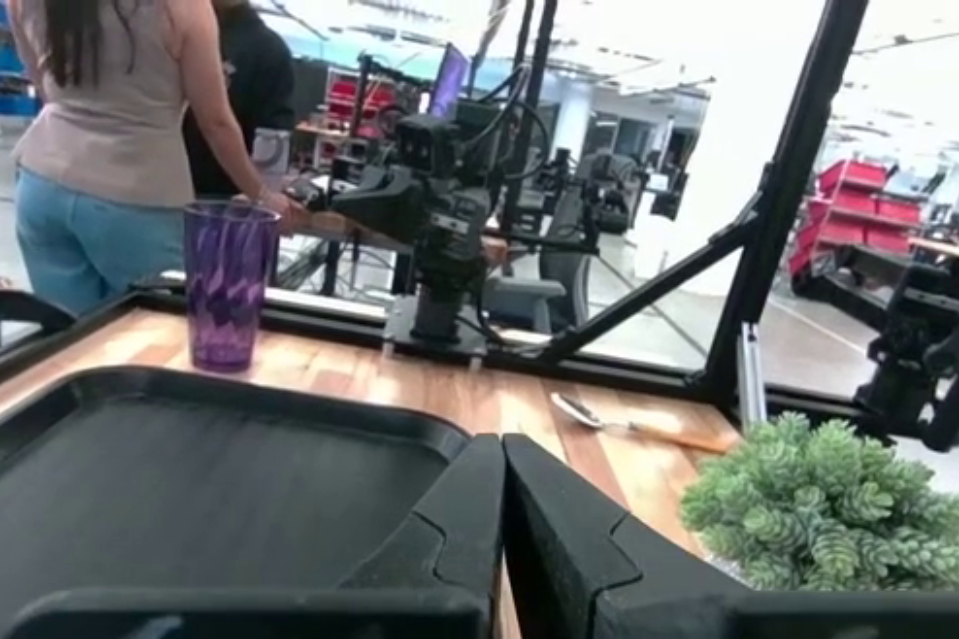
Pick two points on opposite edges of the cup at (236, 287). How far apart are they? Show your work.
Physical size ~ 7.3 cm
Endpoints: (187, 287), (264, 287)
Size in pixels = 264 - 187 = 77 px
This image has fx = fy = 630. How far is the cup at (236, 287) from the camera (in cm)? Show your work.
Depth = focal length * physical size / size in pixels = 630 * 7.3 / 77 = 59.7 cm
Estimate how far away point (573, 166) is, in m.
2.247
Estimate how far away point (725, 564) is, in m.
0.372
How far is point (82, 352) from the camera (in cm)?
61.8
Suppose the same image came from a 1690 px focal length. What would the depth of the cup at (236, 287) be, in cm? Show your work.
Depth = focal length * physical size / size in pixels = 1690 * 7.3 / 77 = 160.2 cm
